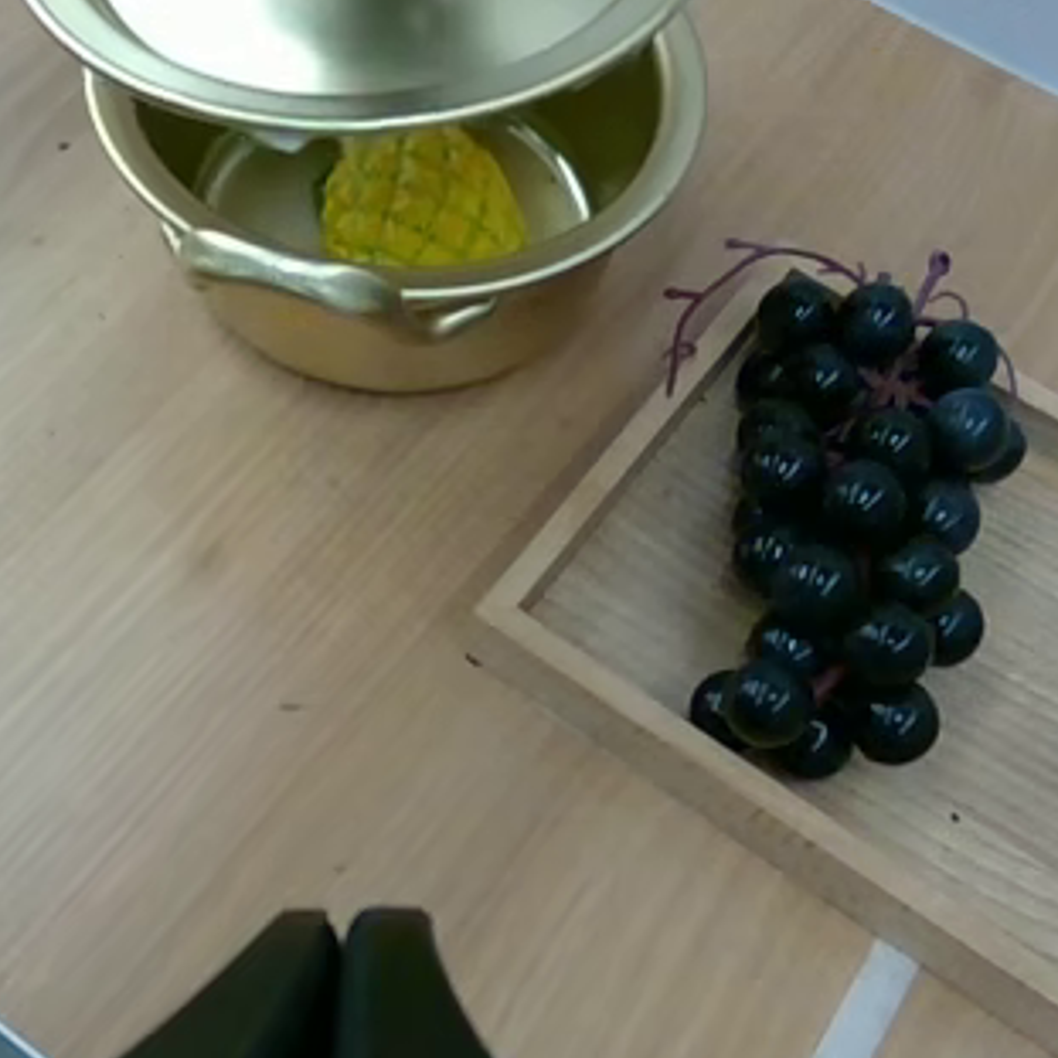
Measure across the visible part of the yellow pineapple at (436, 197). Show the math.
Real span: about 5.3 cm
Endpoints: (320, 214), (508, 187)
Span in pixels = sqrt((508 - 320)^2 + (214 - 187)^2) = 190 px
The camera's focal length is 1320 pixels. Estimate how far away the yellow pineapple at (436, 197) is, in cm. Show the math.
Distance = focal length * real span / span in pixels = 1320 * 5.3 / 190 = 36.8 cm
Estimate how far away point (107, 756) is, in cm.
33.2
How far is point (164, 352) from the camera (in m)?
0.389
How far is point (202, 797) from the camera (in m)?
0.329
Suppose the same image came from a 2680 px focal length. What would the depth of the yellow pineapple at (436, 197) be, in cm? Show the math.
Distance = focal length * real span / span in pixels = 2680 * 5.3 / 190 = 74.8 cm
